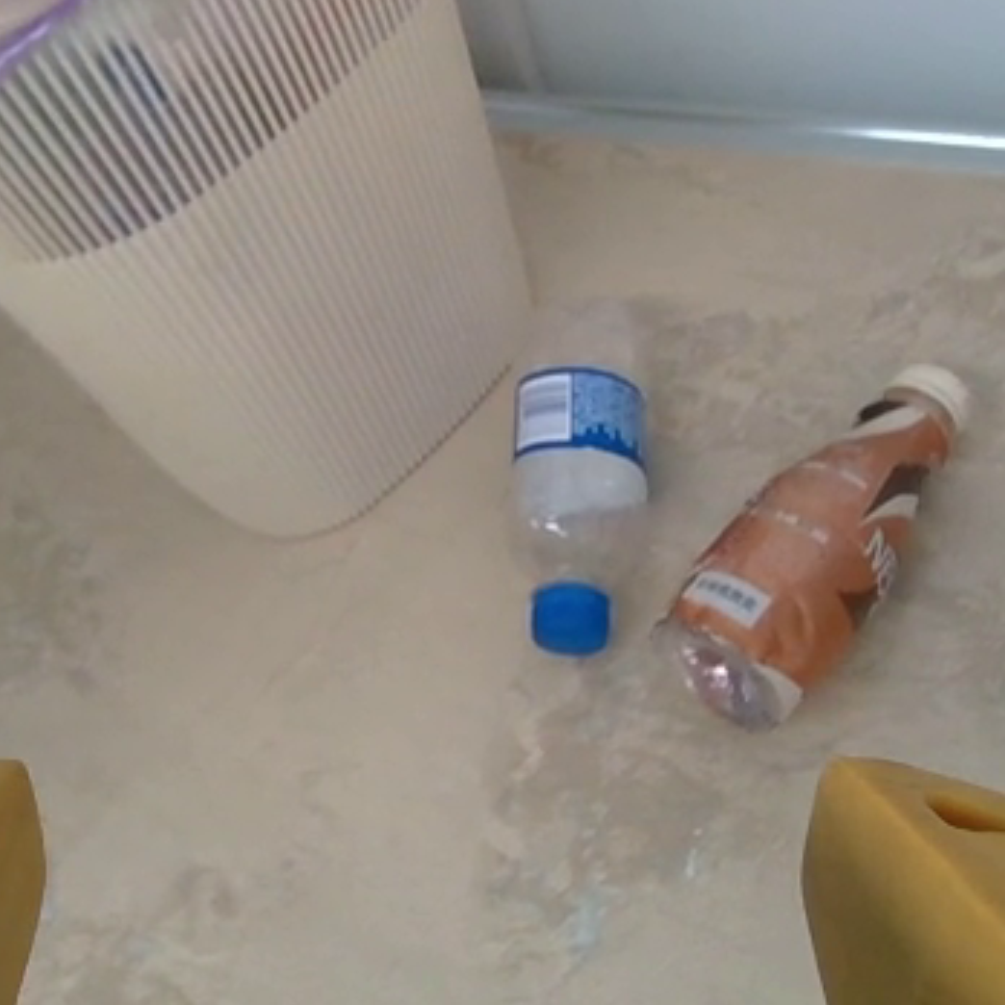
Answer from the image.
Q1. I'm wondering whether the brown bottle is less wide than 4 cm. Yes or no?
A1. No

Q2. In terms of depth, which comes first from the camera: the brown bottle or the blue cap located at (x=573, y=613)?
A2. brown bottle

